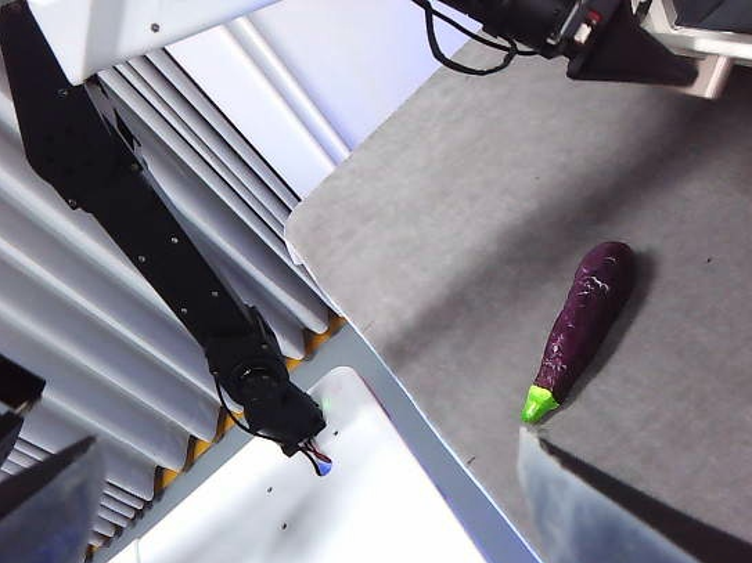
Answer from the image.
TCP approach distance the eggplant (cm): 36
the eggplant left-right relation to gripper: right
